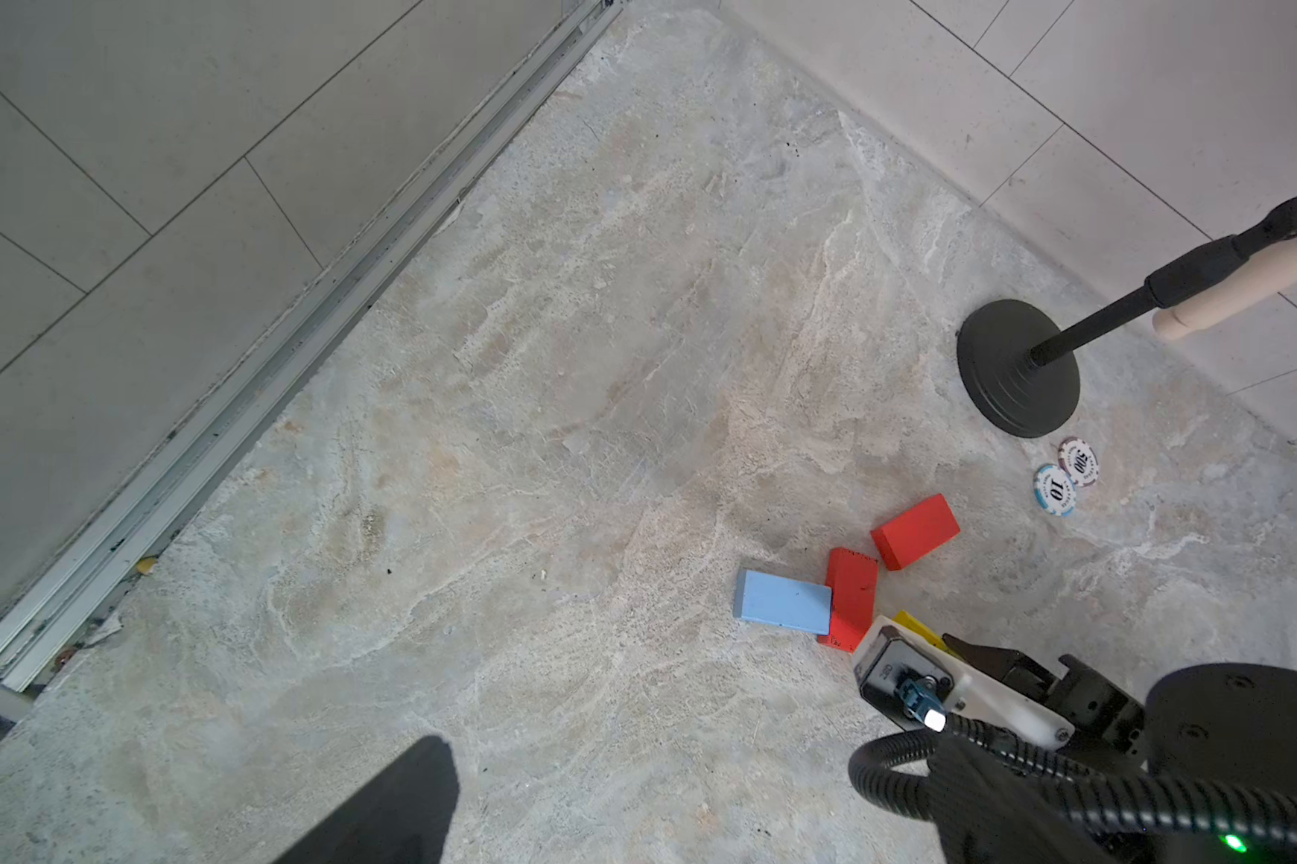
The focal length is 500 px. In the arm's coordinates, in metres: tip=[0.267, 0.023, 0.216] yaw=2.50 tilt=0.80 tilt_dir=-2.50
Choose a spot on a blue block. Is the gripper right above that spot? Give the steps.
Blue block: at (772, 600)
Spot straight below the gripper: (595, 668)
Error right in the picture ≈ 0.103 m
Error up in the picture ≈ 0.034 m
Picture right, in the arm's axes = (cos(yaw), sin(yaw)) = (cos(2.50), sin(2.50)) = (-0.801, 0.598)
Picture up, in the arm's axes = (-sin(yaw), cos(yaw)) = (-0.598, -0.801)
Move = error right × picture right + error up × picture up = 0.103 × (-0.801, 0.598) + 0.034 × (-0.598, -0.801) = (-0.103, 0.034) m
Goal = tip + move = (0.267, 0.023) + (-0.103, 0.034) = (0.164, 0.057) m
Distance to move = √((-0.103)² + 0.034²) = 0.108 m
Lined up (within 0.02 m)? 0.108 ≥ 0.02, so no
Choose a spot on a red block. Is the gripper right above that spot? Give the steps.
Red block: at (926, 526)
Spot straight below the gripper: (595, 668)
Error right in the picture ≈ 0.221 m
Error up in the picture ≈ 0.082 m
Picture right, in the arm's axes = (cos(yaw), sin(yaw)) = (cos(2.50), sin(2.50)) = (-0.801, 0.598)
Picture up, in the arm's axes = (-sin(yaw), cos(yaw)) = (-0.598, -0.801)
Move = error right × picture right + error up × picture up = 0.221 × (-0.801, 0.598) + 0.082 × (-0.598, -0.801) = (-0.226, 0.066) m
Goal = tip + move = (0.267, 0.023) + (-0.226, 0.066) = (0.041, 0.089) m
Distance to move = √((-0.226)² + 0.066²) = 0.235 m
Lined up (within 0.02 m)? 0.235 ≥ 0.02, so no
